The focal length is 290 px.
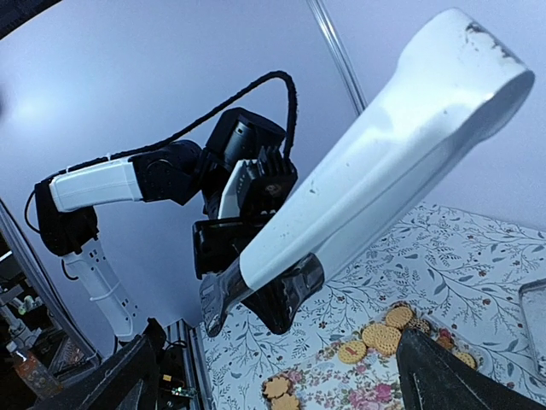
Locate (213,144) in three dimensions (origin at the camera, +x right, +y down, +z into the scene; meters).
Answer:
(-0.065, -0.063, 0.304)

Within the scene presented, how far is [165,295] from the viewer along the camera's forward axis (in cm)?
71.3

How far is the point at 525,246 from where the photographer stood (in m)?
0.418

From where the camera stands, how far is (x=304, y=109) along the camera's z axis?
763 millimetres

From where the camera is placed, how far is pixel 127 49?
1.900ft

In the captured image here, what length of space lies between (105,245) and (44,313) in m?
0.810

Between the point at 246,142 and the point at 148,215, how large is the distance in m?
0.479

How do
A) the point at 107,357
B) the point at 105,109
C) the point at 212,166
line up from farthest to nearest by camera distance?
the point at 107,357, the point at 105,109, the point at 212,166

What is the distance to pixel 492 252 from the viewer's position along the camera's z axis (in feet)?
1.514

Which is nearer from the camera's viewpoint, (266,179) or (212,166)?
(266,179)

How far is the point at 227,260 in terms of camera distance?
247 mm

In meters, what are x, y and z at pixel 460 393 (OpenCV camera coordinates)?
(0.050, 0.051, 0.055)

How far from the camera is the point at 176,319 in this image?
0.734 meters

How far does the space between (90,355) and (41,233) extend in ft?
1.667

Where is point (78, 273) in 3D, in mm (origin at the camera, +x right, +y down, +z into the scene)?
(-318, 115, 391)

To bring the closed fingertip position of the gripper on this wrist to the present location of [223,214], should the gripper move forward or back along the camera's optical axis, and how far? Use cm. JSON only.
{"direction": "forward", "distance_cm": 16.7}

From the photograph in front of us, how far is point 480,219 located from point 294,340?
0.503 metres

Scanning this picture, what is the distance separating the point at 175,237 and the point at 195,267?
47.5cm

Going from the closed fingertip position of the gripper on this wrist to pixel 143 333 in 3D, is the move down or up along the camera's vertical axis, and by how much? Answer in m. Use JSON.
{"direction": "down", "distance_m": 0.188}

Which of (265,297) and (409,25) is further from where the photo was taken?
(409,25)

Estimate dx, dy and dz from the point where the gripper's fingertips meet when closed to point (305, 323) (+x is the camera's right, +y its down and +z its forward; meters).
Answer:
(0.062, 0.187, 0.453)

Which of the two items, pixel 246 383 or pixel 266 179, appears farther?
pixel 246 383

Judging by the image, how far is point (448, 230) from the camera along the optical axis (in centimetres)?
60.3

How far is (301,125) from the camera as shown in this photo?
76.6 cm

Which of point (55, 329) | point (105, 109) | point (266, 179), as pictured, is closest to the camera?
point (266, 179)

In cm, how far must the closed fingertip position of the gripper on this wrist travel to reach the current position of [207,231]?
16.0

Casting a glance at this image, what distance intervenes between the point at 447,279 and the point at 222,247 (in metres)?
0.450
